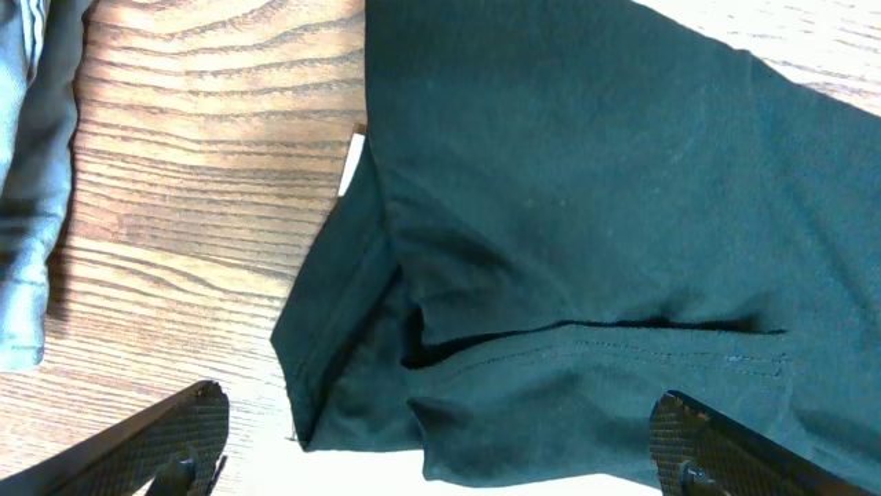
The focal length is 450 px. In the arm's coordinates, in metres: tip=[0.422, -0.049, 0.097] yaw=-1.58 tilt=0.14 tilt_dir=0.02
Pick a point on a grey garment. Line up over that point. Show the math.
Grey garment: pixel (35, 208)
Spot straight below the gripper: (441, 261)
Offset right in the image: about -0.163 m
Offset up in the image: about 0.021 m
Image right, in the arm's axes = (cos(yaw), sin(yaw)) = (cos(-1.58), sin(-1.58)) = (-0.009, -1.000)
Image up, in the arm's axes = (-sin(yaw), cos(yaw)) = (1.000, -0.009)
Move = offset right * image right + offset up * image up = -0.163 * (-0.009, -1.000) + 0.021 * (1.000, -0.009) = (0.022, 0.163) m
Goal = tip + move = (0.422, -0.049) + (0.022, 0.163) = (0.444, 0.114) m
Distance to move = sqrt(0.022^2 + 0.163^2) = 0.164 m
Already lined up (within 0.02 m)? 0.164 >= 0.02, so no
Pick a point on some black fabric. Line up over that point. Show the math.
Black fabric: pixel (598, 240)
Spot straight below the gripper: (441, 261)
Offset right in the image: about 0.062 m
Offset up in the image: about 0.012 m
Image right, in the arm's axes = (cos(yaw), sin(yaw)) = (cos(-1.58), sin(-1.58)) = (-0.009, -1.000)
Image up, in the arm's axes = (-sin(yaw), cos(yaw)) = (1.000, -0.009)
Move = offset right * image right + offset up * image up = 0.062 * (-0.009, -1.000) + 0.012 * (1.000, -0.009) = (0.011, -0.062) m
Goal = tip + move = (0.422, -0.049) + (0.011, -0.062) = (0.433, -0.111) m
Distance to move = sqrt(0.011^2 + (-0.062)^2) = 0.063 m
Already lined up (within 0.02 m)? 0.063 >= 0.02, so no
